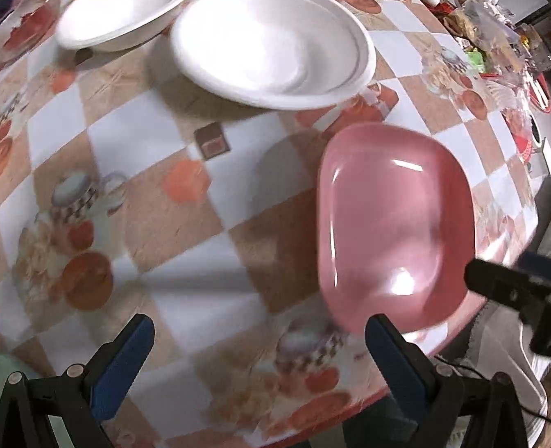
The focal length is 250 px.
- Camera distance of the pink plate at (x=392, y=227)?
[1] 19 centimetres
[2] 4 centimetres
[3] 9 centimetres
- 1
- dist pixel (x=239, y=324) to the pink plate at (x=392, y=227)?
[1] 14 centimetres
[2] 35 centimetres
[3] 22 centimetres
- 1
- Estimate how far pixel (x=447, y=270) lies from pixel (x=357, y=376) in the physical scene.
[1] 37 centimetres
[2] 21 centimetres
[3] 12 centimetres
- 3
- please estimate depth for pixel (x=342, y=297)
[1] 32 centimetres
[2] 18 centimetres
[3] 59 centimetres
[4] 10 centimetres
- 2
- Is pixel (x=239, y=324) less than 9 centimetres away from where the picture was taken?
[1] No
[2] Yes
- 1
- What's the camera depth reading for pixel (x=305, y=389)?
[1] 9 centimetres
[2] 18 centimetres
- 2
